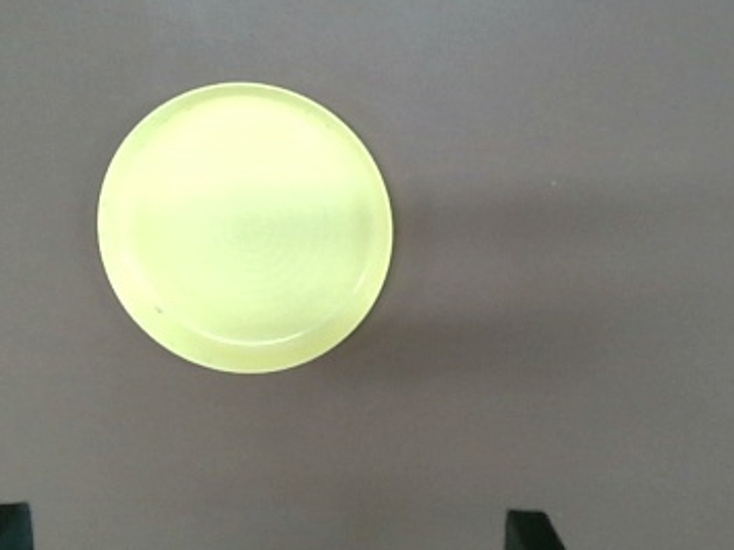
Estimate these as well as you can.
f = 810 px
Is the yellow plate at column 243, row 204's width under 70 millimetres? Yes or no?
No.
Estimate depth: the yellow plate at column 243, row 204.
Approximately 20.2 inches.
